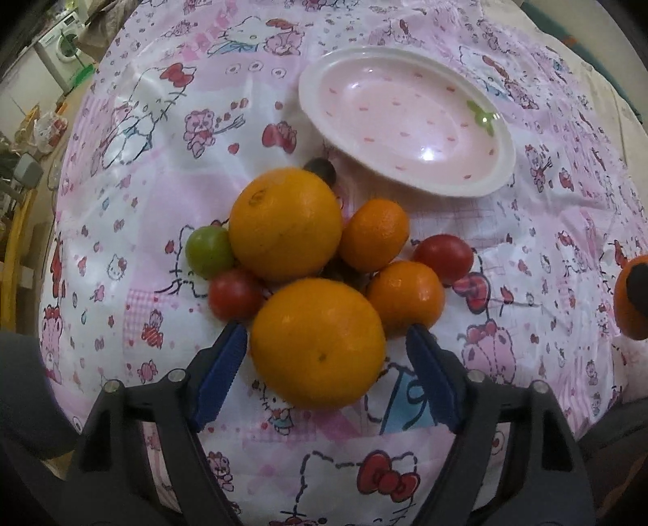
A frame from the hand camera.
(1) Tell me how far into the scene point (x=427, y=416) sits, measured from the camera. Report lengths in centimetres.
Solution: Around 11.7 centimetres
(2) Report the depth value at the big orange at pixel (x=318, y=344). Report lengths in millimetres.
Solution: Around 95 millimetres
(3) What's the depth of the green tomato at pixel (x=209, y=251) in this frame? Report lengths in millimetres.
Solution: Around 123 millimetres
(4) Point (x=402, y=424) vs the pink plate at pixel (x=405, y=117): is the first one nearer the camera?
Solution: Yes
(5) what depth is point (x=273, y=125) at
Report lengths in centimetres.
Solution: Around 16.9 centimetres
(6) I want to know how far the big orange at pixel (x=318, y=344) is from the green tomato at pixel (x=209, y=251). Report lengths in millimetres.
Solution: Around 76 millimetres
